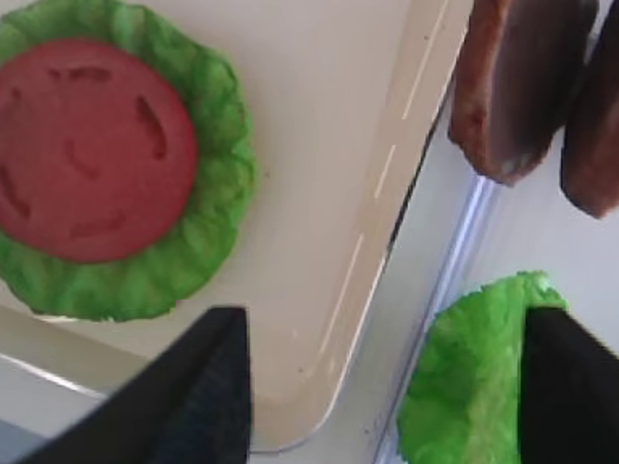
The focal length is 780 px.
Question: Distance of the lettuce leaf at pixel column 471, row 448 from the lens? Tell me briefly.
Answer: Close to 28.0 cm.

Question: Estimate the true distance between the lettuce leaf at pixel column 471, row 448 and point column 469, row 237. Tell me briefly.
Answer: ~8.0 cm

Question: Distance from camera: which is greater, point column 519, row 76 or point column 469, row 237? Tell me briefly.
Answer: It's point column 469, row 237.

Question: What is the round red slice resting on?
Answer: The round red slice is resting on a green, ruffled lettuce leaf.

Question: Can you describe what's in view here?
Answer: The camera looks down on what appear to be burger ingredients, some in a tray on the left and some on a pale surface on the right. There is a round slice that looks like tomato, some green leaves, and brown pieces that look like meat patties near the upper right. Two dark, blurry gripper fingers show at the bottom.

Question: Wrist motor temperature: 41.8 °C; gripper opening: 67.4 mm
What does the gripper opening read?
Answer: 67.4 mm

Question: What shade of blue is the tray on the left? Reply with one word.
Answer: Beige

